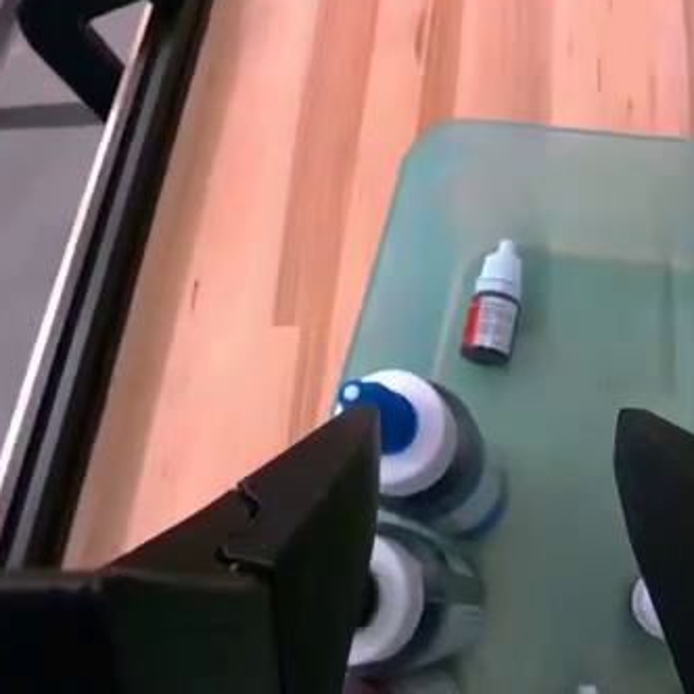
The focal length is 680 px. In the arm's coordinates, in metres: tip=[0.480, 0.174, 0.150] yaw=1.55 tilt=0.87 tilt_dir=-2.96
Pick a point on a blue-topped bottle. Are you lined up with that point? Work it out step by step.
Blue-topped bottle: at (400, 433)
Going straight down, the gripper lands at: (578, 570)
Offset right in the picture ≈ -0.029 m
Offset up in the picture ≈ 0.015 m
Picture right, in the arm's axes = (cos(yaw), sin(yaw)) = (cos(1.55), sin(1.55)) = (0.021, 1.000)
Picture up, in the arm's axes = (-sin(yaw), cos(yaw)) = (-1.000, 0.021)
Move = offset right × picture right + offset up × picture up = -0.029 × (0.021, 1.000) + 0.015 × (-1.000, 0.021) = (-0.016, -0.029) m
Goal = tip + move = (0.480, 0.174) + (-0.016, -0.029) = (0.464, 0.145) m
Length of the move = √((-0.016)² + (-0.029)²) = 0.033 m
Lined up (within 0.02 m)? 0.033 ≥ 0.02, so no
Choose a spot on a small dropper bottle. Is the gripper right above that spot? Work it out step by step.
Small dropper bottle: at (490, 302)
Going straight down, the gripper lands at: (578, 570)
Offset right in the picture ≈ -0.022 m
Offset up in the picture ≈ 0.093 m
Picture right, in the arm's axes = (cos(yaw), sin(yaw)) = (cos(1.55), sin(1.55)) = (0.021, 1.000)
Picture up, in the arm's axes = (-sin(yaw), cos(yaw)) = (-1.000, 0.021)
Move = offset right × picture right + offset up × picture up = -0.022 × (0.021, 1.000) + 0.093 × (-1.000, 0.021) = (-0.093, -0.020) m
Goal = tip + move = (0.480, 0.174) + (-0.093, -0.020) = (0.387, 0.154) m
Length of the move = √((-0.093)² + (-0.020)²) = 0.095 m
Lined up (within 0.02 m)? 0.095 ≥ 0.02, so no
